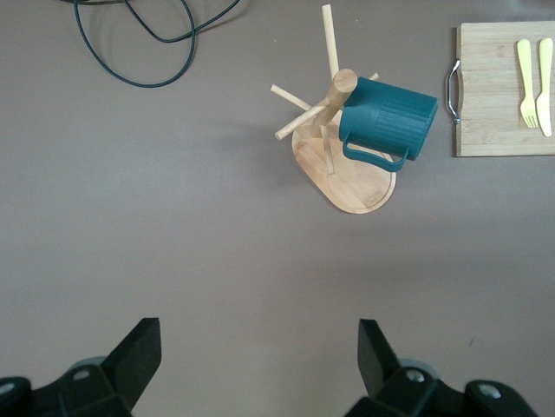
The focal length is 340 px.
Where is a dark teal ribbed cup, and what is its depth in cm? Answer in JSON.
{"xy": [388, 119], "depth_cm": 38.5}
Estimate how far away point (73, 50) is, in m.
0.625
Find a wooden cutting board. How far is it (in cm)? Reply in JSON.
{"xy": [492, 129], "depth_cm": 61.8}
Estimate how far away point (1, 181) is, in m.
0.635
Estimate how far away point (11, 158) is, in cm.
63.3
